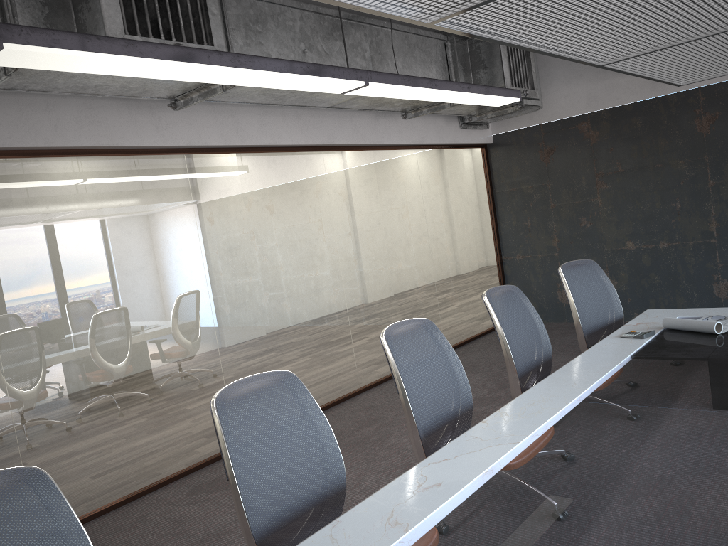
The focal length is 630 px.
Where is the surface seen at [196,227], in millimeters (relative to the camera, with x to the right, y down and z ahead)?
(-1310, -353, 4934)

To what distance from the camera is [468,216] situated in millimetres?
8014

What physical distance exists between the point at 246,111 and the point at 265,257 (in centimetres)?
122

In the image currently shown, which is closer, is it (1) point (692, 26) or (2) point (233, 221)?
(1) point (692, 26)

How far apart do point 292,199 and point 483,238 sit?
338 centimetres

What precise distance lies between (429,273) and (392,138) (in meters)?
1.62

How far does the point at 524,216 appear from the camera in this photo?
8.24 m

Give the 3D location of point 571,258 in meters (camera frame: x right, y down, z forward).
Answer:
(2.61, -0.18, 7.91)

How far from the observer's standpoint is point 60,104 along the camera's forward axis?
13.3ft

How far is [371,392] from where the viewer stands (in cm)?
620

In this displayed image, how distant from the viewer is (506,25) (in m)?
2.37

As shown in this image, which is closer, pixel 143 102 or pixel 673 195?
pixel 143 102

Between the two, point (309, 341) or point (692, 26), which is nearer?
point (692, 26)

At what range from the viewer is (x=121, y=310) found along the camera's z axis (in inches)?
174

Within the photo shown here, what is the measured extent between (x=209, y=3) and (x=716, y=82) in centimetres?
559

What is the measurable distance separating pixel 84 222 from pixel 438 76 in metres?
3.28

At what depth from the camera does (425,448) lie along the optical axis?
111 inches

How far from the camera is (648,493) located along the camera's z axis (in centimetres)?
187

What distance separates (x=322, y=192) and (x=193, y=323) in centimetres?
188

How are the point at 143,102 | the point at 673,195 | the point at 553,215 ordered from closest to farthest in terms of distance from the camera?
1. the point at 143,102
2. the point at 673,195
3. the point at 553,215

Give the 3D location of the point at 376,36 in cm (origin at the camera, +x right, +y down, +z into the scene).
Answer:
(10, -190, 507)

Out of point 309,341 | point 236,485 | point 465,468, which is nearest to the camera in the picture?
point 236,485

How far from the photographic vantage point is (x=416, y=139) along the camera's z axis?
7.03 metres
